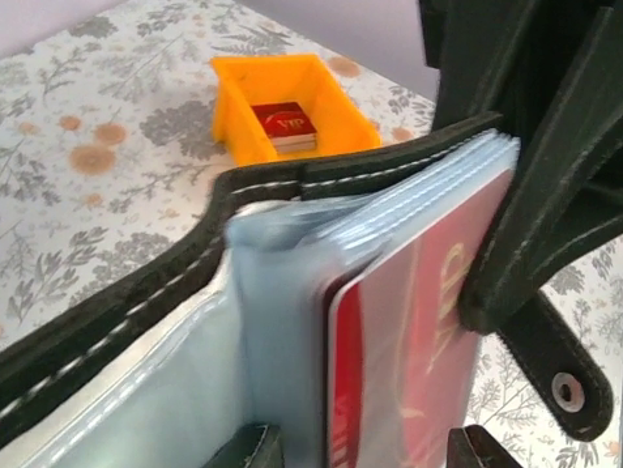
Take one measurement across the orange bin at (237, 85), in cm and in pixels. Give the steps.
Real size ≈ 13.9 cm
Opposite edges: (212, 113), (350, 101)
Size in pixels = √((350 − 212)² + (113 − 101)²) = 139 px
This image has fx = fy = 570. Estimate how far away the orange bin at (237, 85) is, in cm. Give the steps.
Depth = focal length × real size / size in pixels = 570 × 13.9 / 139 = 57.0 cm
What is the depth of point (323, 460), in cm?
9.0
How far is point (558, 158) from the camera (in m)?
0.110
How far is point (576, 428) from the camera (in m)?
0.136
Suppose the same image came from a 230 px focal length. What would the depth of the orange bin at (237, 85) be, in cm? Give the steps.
Depth = focal length × real size / size in pixels = 230 × 13.9 / 139 = 23.0 cm
